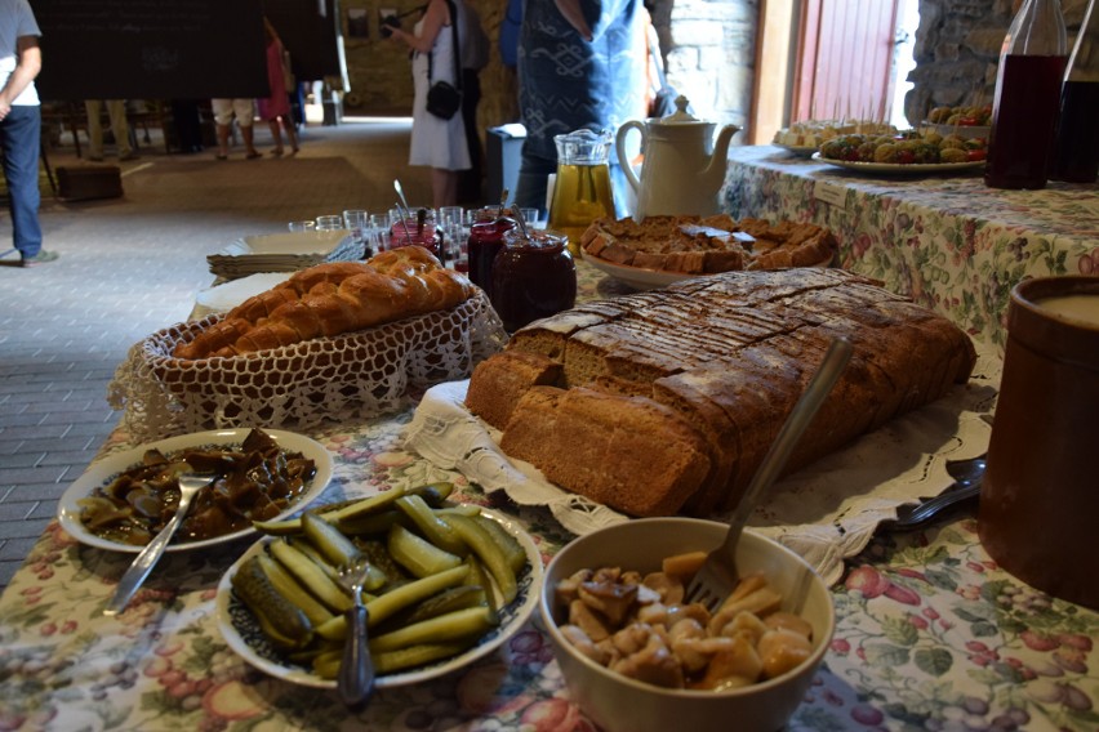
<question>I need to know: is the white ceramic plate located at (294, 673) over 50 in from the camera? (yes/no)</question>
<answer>No.</answer>
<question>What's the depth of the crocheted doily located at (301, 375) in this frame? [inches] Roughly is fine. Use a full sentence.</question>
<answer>The distance from the camera to the crocheted doily located at (301, 375) is 40 in.</answer>
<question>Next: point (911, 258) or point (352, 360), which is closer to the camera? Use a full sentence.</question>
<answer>Of the two, point (911, 258) and point (352, 360), the one nearest the camera is point (352, 360).</answer>
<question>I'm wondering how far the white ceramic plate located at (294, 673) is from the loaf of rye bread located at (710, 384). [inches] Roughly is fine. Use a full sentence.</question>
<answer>The Euclidean distance from the loaf of rye bread located at (710, 384) to the white ceramic plate located at (294, 673) measures 15 in.</answer>
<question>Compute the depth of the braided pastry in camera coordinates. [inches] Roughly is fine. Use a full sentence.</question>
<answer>Measured from the camera, the braided pastry is 42 in away.</answer>
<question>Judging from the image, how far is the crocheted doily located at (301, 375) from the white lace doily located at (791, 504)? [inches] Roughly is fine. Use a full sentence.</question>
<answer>The distance separating the crocheted doily located at (301, 375) and the white lace doily located at (791, 504) is roughly 17 in.</answer>
